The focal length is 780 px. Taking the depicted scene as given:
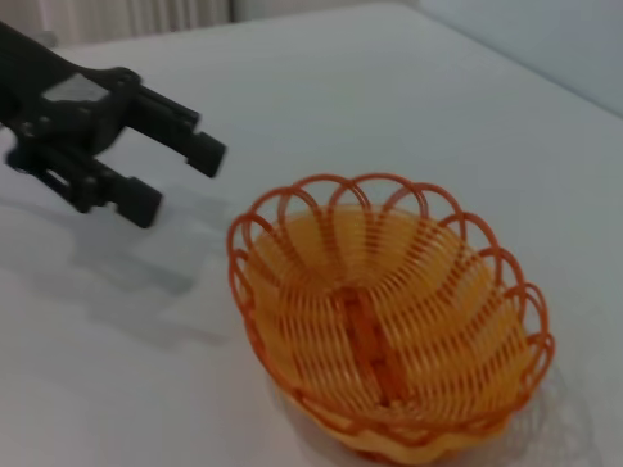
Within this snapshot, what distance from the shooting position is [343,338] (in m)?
0.358

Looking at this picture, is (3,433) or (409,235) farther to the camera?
(409,235)

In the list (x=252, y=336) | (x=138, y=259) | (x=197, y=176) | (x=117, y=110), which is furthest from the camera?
(x=197, y=176)

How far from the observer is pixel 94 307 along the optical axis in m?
0.381

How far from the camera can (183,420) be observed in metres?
0.321

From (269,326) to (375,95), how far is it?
30.0 centimetres

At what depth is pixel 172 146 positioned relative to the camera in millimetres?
383

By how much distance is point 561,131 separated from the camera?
542 millimetres

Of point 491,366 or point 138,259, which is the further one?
point 138,259

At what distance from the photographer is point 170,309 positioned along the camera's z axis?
0.380m

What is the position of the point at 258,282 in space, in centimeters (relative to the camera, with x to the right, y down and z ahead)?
(-2.5, 2.3, 36.4)

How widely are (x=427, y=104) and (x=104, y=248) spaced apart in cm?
27.4

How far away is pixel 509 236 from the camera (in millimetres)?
433

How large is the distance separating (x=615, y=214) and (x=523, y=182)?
0.185 ft

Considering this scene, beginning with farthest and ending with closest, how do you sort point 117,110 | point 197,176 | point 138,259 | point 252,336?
1. point 197,176
2. point 138,259
3. point 117,110
4. point 252,336

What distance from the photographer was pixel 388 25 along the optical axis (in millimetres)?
730

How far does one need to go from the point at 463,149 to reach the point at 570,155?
6.7cm

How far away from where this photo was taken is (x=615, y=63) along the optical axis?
558mm

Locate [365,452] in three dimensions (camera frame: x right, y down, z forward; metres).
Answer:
(0.021, 0.086, 0.309)

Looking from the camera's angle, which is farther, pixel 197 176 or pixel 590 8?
pixel 590 8

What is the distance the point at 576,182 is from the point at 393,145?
0.117 metres

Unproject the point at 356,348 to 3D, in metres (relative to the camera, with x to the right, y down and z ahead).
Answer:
(0.020, 0.052, 0.355)

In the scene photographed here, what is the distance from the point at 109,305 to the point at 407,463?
0.169 meters
